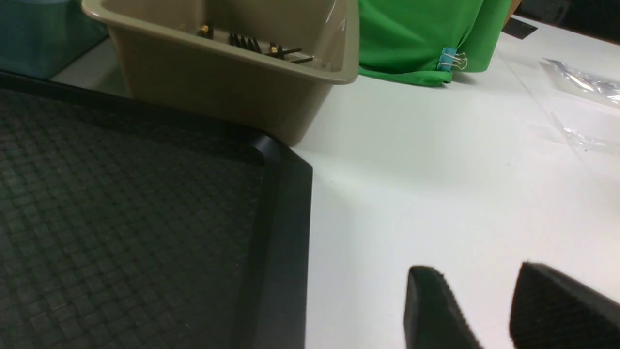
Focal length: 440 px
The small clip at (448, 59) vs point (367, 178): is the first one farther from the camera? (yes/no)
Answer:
Yes
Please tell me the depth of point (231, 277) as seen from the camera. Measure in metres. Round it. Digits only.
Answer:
0.28
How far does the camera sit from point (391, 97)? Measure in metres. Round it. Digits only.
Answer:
0.58
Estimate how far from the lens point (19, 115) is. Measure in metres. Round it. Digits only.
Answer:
0.36
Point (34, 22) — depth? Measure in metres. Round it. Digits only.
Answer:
0.37
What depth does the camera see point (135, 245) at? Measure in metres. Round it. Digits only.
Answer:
0.29
